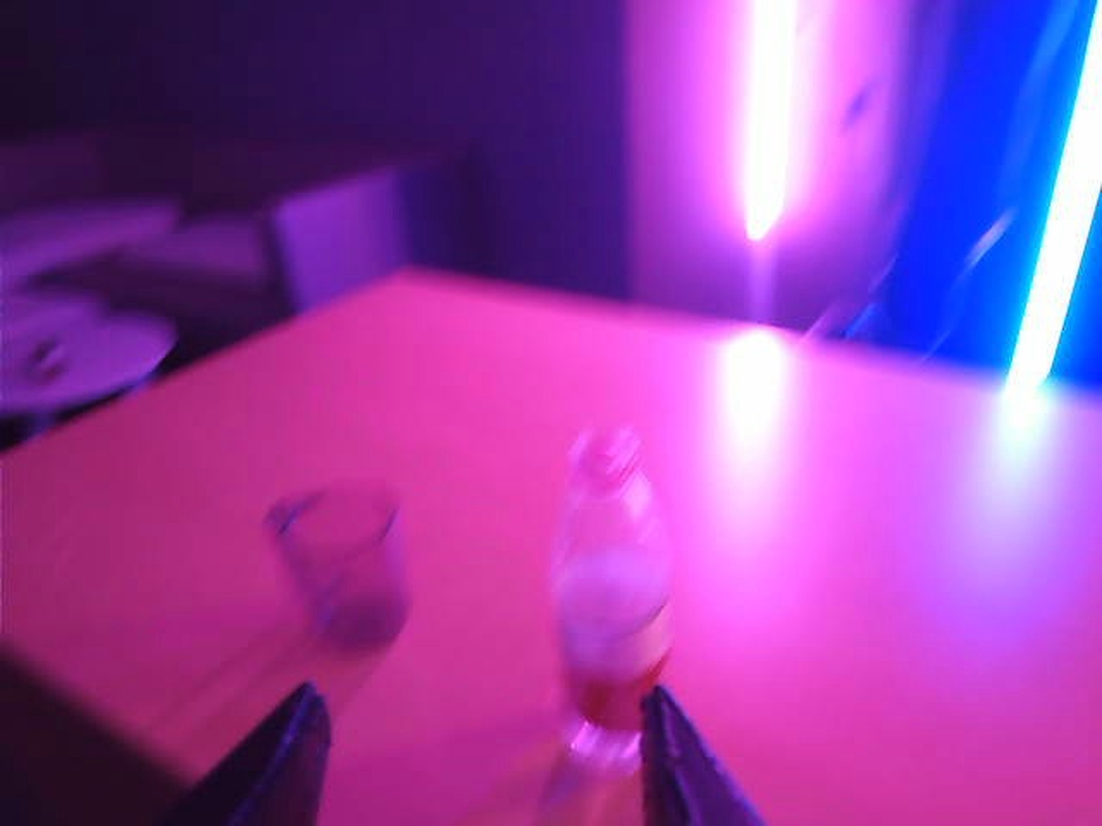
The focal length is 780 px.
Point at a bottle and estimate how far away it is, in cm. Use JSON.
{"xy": [610, 567], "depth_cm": 40.7}
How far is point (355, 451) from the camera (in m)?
0.852
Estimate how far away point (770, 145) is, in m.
1.674
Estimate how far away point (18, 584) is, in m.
0.679
